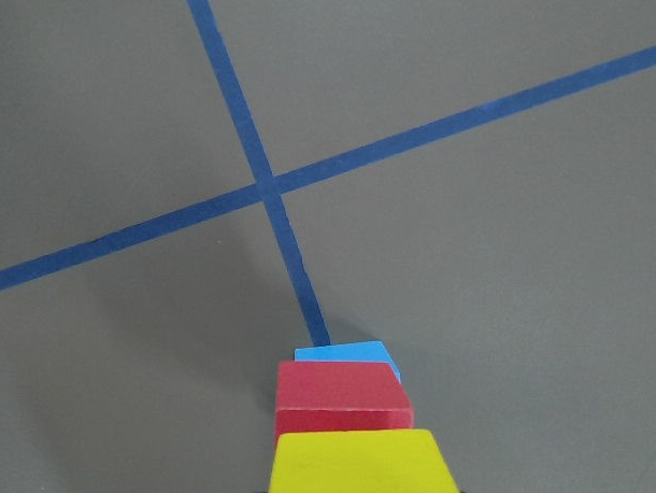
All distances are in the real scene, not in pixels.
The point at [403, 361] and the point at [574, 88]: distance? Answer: 0.177 meters
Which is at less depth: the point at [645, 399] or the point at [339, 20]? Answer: The point at [339, 20]
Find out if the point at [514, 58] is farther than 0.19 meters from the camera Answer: Yes
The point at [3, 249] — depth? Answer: 0.261 meters
